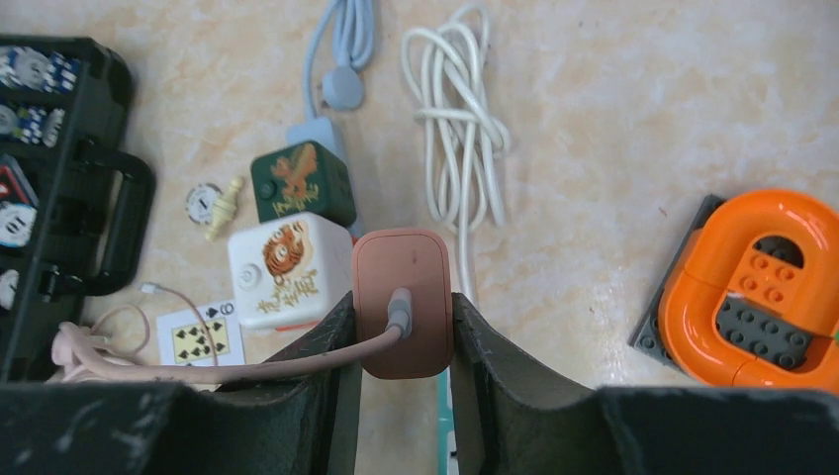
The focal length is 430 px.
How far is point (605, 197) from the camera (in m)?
0.34
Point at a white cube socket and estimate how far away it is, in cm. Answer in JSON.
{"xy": [289, 254], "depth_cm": 22.9}
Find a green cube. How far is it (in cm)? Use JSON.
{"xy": [298, 175], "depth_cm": 29.9}
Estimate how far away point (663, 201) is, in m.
0.33
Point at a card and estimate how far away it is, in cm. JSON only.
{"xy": [182, 336], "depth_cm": 40.1}
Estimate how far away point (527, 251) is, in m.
0.34
